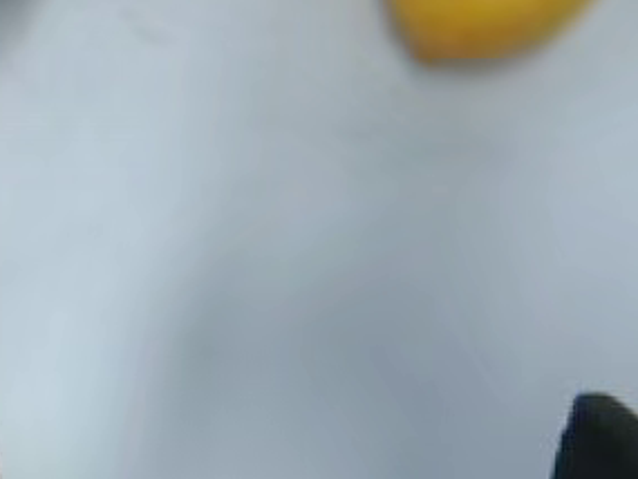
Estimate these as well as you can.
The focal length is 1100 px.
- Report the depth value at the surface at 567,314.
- 27.3 centimetres.
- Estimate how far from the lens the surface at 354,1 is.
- 25.6 centimetres.
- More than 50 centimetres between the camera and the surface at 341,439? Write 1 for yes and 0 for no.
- 0
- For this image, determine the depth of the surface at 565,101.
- 26.6 centimetres.
